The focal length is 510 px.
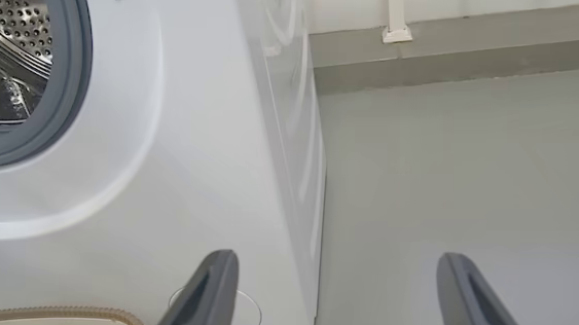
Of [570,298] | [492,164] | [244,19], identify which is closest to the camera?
[244,19]

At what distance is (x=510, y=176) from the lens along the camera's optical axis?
836 mm

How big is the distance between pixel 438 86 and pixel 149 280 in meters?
0.844

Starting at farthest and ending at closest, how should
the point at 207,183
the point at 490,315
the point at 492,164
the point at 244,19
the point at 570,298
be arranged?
the point at 492,164, the point at 570,298, the point at 207,183, the point at 244,19, the point at 490,315

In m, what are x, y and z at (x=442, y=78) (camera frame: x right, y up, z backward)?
(0.357, 0.193, -1.177)

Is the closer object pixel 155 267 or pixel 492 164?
pixel 155 267

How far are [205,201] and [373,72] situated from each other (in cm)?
78.3

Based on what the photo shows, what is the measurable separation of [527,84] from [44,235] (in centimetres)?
99.7

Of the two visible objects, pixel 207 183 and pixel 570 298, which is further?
pixel 570 298

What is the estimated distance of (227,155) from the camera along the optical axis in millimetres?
460

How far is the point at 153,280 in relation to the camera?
560 mm

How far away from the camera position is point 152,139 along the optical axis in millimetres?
459

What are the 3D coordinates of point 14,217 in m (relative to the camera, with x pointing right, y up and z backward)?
(-0.287, -0.059, -0.547)

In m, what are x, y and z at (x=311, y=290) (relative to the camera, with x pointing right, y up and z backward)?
(0.026, -0.157, -0.613)

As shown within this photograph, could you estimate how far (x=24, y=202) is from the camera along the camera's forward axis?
536mm

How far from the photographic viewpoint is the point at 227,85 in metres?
0.423

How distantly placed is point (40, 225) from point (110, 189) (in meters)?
0.098

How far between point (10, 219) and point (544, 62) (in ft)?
3.546

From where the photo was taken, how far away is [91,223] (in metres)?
0.522

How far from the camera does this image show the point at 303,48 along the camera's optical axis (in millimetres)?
739

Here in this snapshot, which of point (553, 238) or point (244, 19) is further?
point (553, 238)

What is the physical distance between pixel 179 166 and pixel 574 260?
53.3cm

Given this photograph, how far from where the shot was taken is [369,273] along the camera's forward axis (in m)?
0.707
